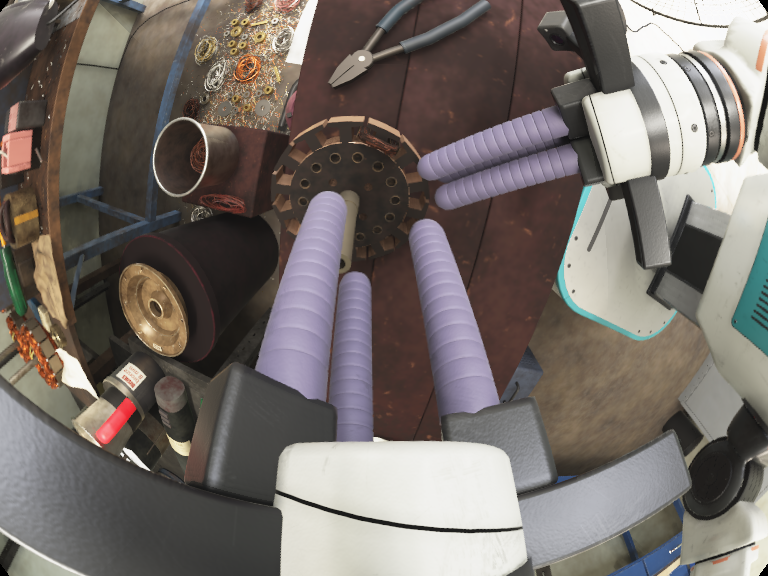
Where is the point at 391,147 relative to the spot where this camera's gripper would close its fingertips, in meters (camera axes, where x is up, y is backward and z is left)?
(0.081, -0.059, -0.013)

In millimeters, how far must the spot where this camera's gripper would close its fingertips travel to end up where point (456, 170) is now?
69

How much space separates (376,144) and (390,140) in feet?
0.066

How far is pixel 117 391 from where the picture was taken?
33.0 cm

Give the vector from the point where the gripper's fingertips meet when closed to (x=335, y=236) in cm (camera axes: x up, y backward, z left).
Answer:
(-0.8, 4.5, 0.9)

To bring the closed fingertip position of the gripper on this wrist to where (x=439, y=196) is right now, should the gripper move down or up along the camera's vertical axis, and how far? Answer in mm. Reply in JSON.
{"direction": "up", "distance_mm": 33}

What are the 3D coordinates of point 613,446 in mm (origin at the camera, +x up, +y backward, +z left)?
(-939, -1111, -1360)

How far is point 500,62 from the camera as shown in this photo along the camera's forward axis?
0.691ft

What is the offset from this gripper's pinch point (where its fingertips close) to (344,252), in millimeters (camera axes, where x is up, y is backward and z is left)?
(-3, -36, 18)

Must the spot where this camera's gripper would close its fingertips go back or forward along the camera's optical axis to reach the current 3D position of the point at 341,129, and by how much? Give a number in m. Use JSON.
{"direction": "forward", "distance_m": 0.054}

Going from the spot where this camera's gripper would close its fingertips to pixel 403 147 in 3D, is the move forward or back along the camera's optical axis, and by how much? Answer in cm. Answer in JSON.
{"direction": "forward", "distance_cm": 8.2}

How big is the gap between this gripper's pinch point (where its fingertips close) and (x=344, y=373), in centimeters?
6.8

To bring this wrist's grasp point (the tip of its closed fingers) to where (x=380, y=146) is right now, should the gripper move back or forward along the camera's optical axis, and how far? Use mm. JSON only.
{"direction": "forward", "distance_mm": 57}

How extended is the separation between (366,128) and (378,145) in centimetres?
2.4

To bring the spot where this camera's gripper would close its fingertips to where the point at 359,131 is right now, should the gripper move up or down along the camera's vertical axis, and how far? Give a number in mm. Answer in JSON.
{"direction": "up", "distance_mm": 97}

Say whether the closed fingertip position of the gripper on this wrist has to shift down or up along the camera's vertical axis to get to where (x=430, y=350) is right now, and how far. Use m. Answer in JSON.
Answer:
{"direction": "down", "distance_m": 0.043}

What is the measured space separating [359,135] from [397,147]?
31mm

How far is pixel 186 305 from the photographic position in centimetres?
42.6

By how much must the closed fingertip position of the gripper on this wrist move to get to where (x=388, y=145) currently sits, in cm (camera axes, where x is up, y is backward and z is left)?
(8.3, -5.8, -1.0)

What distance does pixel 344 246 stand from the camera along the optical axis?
0.586ft
